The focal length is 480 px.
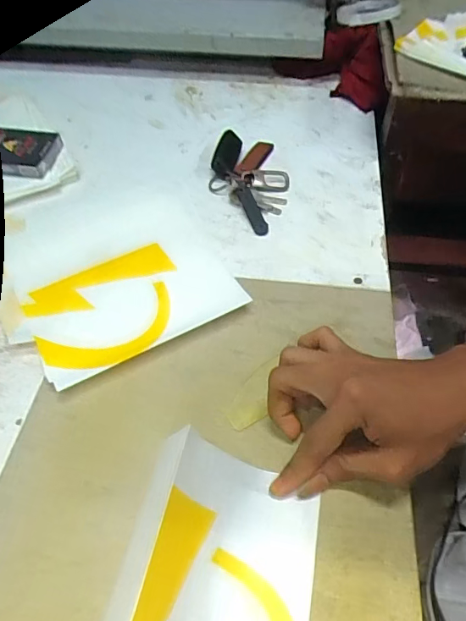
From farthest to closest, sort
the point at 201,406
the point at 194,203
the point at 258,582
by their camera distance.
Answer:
the point at 194,203 > the point at 201,406 > the point at 258,582

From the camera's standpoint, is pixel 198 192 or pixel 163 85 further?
pixel 163 85

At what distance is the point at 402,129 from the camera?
0.560 metres

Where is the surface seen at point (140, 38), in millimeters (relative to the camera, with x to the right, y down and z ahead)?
(-130, -380, 669)

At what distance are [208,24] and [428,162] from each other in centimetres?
40.5

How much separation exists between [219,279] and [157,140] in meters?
0.253

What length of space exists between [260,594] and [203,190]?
393 millimetres

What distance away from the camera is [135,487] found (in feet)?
1.080

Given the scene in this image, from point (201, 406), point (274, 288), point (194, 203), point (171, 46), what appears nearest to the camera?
point (201, 406)

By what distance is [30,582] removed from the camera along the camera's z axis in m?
0.292

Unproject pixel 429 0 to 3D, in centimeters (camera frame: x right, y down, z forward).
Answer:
(30.0, -47.3, 72.9)

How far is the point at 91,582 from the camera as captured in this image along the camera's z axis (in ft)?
0.959

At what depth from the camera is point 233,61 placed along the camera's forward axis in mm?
683

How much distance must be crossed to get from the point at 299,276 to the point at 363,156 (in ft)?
0.704

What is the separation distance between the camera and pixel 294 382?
1.071ft

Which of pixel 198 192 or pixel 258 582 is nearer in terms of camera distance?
pixel 258 582

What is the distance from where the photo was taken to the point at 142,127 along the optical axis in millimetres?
617

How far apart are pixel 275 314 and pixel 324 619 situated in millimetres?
230

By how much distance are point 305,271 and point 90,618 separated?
31.9 cm

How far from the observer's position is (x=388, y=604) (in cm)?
28.3

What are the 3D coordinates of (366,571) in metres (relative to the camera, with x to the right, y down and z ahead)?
(0.082, 0.161, 0.295)

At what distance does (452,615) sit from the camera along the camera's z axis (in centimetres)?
32.1
